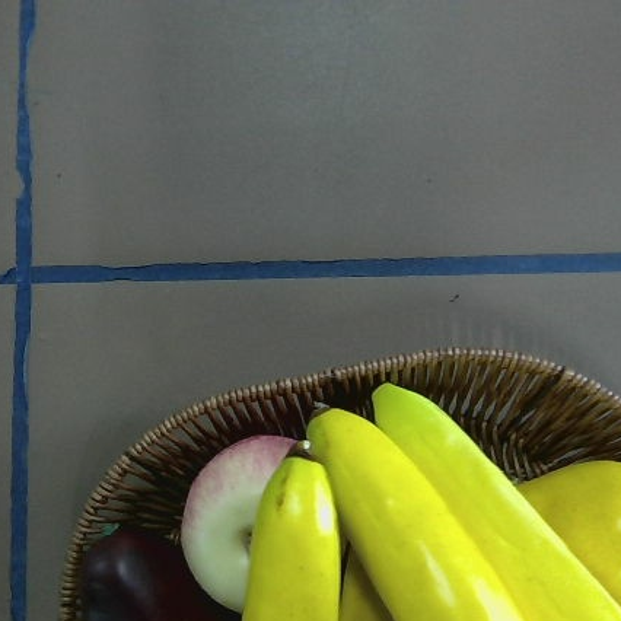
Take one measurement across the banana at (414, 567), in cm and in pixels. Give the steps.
True span ≈ 4.1 cm
Opposite edges: (376, 589), (469, 538)
Span in pixels = √((469 − 376)² + (589 − 538)²) = 106 px
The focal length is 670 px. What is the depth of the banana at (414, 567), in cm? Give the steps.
Distance = focal length × true span / span in pixels = 670 × 4.1 / 106 = 25.9 cm
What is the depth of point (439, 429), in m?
0.292
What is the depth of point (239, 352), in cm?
37.6
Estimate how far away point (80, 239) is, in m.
0.388
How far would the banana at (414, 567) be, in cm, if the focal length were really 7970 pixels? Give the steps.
Distance = focal length × true span / span in pixels = 7970 × 4.1 / 106 = 308.3 cm
